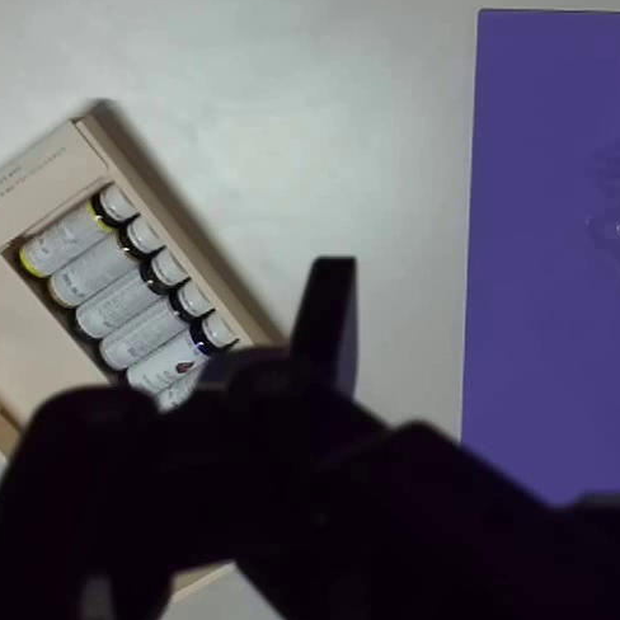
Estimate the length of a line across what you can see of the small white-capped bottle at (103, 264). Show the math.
Physical size ≈ 7.6 cm
Opposite edges: (52, 299), (154, 230)
Apparent size = √((154 - 52)² + (299 - 230)²) = 123 px
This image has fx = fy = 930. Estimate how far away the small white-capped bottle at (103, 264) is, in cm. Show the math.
Depth = focal length × physical size / apparent size = 930 × 7.6 / 123 = 57.5 cm
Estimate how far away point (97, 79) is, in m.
0.53
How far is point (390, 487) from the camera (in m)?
0.09
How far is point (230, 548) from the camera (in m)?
0.12
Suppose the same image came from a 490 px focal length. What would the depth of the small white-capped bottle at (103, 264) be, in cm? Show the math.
Depth = focal length × physical size / apparent size = 490 × 7.6 / 123 = 30.3 cm
